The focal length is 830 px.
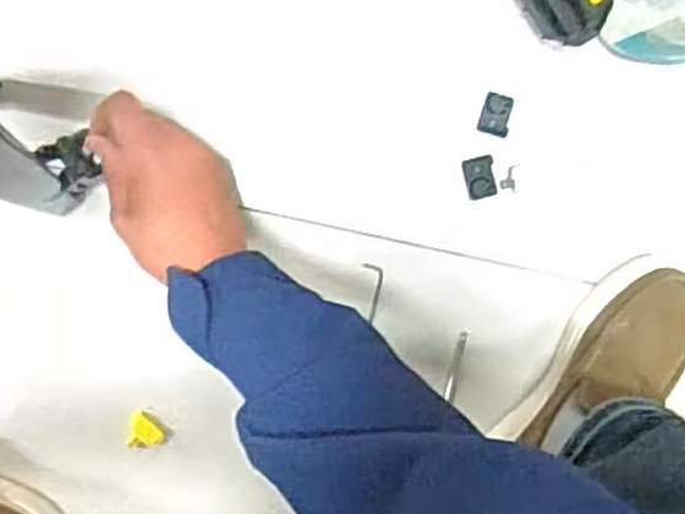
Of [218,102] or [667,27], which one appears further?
[218,102]

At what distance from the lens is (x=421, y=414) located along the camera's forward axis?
16.93 inches

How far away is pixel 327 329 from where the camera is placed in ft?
1.57

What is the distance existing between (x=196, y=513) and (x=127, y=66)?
398mm

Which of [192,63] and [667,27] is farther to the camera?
[192,63]

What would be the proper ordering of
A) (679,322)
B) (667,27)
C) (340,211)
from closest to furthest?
(667,27) → (679,322) → (340,211)

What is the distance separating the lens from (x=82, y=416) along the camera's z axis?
72.3cm

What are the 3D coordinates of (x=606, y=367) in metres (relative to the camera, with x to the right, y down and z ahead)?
(0.213, 0.089, 0.658)

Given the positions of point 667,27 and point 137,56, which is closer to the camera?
point 667,27

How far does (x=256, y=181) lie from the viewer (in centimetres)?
77.2

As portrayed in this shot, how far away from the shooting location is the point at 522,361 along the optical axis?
2.436 feet

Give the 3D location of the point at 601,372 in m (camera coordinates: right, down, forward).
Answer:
(0.208, 0.093, 0.655)

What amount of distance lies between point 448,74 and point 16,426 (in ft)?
1.57

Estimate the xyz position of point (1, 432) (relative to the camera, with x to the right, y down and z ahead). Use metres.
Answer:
(-0.288, 0.149, 0.707)

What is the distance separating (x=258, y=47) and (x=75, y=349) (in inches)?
12.14

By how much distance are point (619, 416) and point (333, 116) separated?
0.36 metres

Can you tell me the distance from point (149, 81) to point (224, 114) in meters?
0.07

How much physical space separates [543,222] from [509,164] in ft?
0.20

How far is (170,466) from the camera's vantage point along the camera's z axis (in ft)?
2.40

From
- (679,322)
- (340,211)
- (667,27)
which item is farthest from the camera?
(340,211)

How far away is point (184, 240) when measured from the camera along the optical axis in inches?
20.83

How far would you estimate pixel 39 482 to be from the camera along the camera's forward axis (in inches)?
28.52

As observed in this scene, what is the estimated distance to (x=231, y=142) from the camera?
29.95 inches
